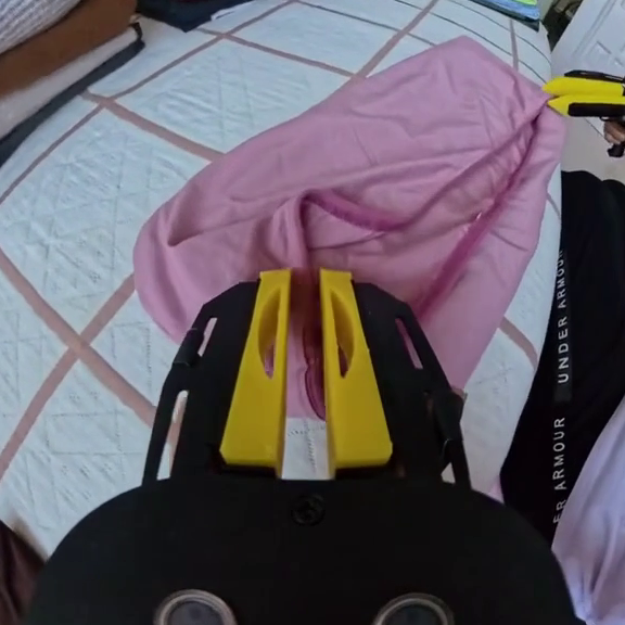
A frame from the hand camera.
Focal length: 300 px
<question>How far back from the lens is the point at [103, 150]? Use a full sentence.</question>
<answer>The point at [103, 150] appears at a camera distance of 24.0 centimeters.</answer>
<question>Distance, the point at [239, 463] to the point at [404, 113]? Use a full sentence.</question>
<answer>The 3D distance between the point at [239, 463] and the point at [404, 113] comes to 36.9 centimeters.</answer>
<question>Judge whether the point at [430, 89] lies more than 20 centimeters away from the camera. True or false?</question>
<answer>True</answer>
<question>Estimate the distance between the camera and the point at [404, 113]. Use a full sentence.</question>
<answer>In camera coordinates, the point at [404, 113] has a depth of 29.3 centimeters.</answer>
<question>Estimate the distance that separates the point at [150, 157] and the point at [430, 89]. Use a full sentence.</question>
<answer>The estimated distance from the point at [430, 89] to the point at [150, 157] is 35.2 centimeters.</answer>
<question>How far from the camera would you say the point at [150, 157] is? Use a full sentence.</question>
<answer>Looking through the camera, the point at [150, 157] is about 24.4 centimeters away.</answer>
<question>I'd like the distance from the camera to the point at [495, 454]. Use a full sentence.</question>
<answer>Along the camera's viewing axis, the point at [495, 454] is 22.1 centimeters out.</answer>
